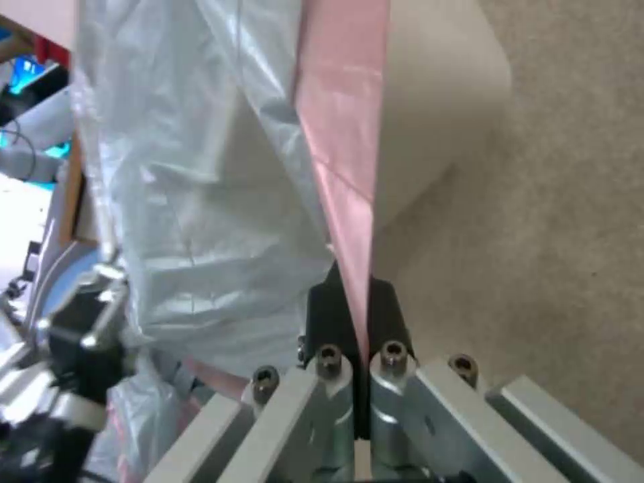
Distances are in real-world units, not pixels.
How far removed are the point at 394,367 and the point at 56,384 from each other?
24.0 cm

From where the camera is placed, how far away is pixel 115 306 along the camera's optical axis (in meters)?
0.239

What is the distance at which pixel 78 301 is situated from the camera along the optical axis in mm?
237

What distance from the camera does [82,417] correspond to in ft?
0.739

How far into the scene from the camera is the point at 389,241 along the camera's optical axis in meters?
0.548

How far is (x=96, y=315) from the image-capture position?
22.8cm

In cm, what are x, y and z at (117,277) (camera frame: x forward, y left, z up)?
(25.6, 16.2, -1.9)

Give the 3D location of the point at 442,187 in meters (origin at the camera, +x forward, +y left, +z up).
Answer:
(0.482, -0.177, 0.064)

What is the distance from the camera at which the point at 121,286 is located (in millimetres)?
251

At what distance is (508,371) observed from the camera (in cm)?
36.5

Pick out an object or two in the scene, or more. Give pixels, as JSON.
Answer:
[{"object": "trash can", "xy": [436, 100]}]

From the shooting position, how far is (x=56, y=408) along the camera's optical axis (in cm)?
21.4
